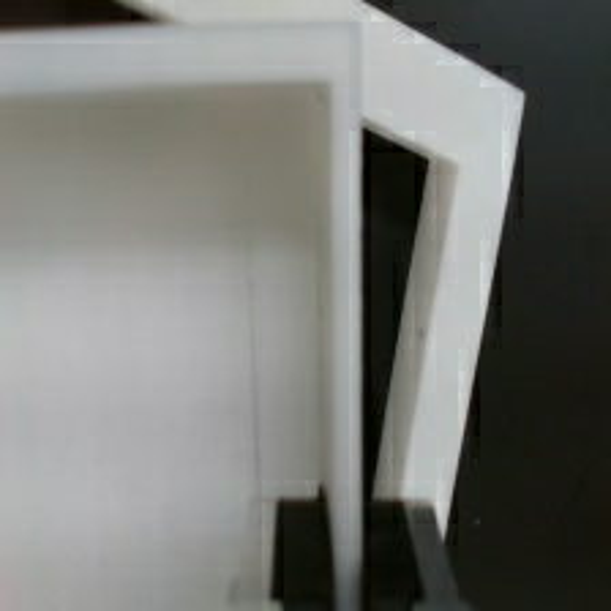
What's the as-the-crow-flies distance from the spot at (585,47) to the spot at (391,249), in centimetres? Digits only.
9.5
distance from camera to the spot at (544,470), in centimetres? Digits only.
20.3
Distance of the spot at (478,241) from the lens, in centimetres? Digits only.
16.4
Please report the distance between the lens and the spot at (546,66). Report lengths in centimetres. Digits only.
18.2
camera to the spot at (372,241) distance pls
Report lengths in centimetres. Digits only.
18.3
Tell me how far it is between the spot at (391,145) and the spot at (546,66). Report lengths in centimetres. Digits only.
6.9
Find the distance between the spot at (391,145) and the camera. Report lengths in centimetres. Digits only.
17.8
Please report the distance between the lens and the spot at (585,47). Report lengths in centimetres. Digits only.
18.3
